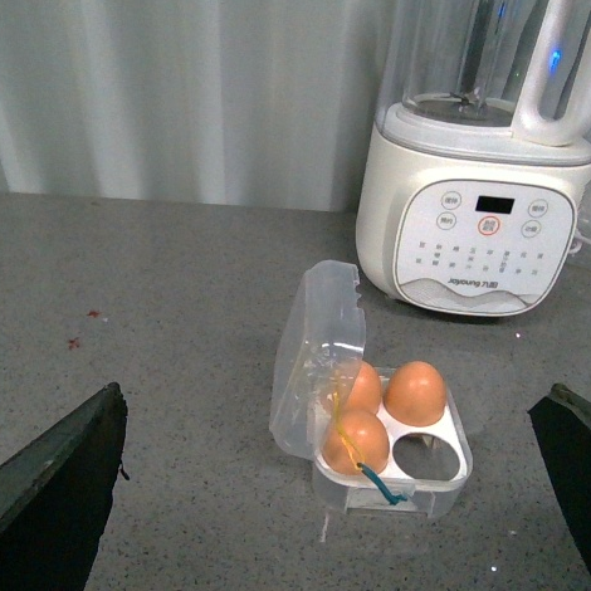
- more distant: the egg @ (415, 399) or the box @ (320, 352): the egg
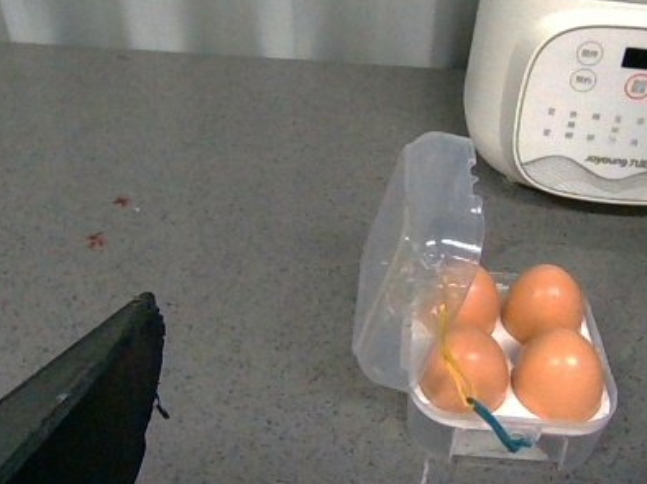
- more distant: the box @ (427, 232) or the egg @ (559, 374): the egg
